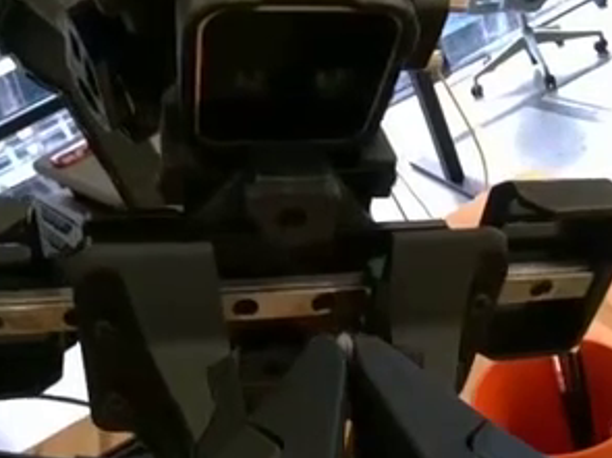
The distance from the camera to point (227, 25) is 136 mm.
The range from the camera to point (519, 374) is 383 mm.
The estimated depth of point (519, 166) from the camera is 2760 mm.
With point (428, 231) set to zero depth, point (583, 456) sits at 149 mm.
Weighing point (407, 311) against point (469, 187) for camera distance, the nearer is point (407, 311).
A string stretched from point (583, 456) to point (519, 374) would measure 81 mm.
